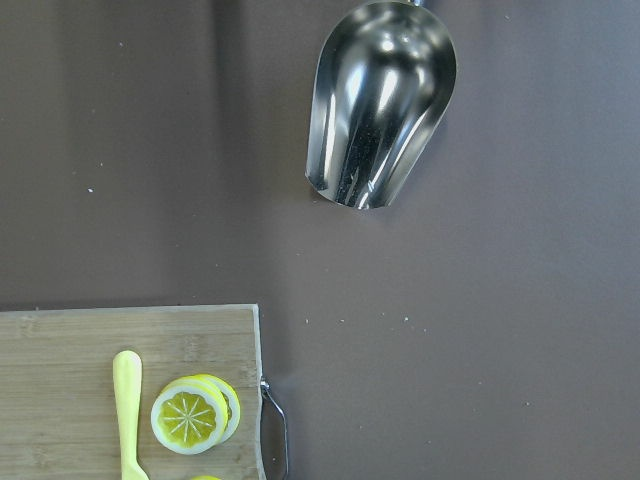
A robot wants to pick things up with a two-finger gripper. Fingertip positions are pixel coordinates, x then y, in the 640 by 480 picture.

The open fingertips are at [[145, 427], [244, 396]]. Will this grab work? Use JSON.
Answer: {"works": true}

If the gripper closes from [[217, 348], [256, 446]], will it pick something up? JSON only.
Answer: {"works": false, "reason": "slips"}

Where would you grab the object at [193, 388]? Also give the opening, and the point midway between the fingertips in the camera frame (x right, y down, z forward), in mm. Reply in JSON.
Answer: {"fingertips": [[151, 384], [243, 441]], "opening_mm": 87, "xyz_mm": [-99, 140, 370]}

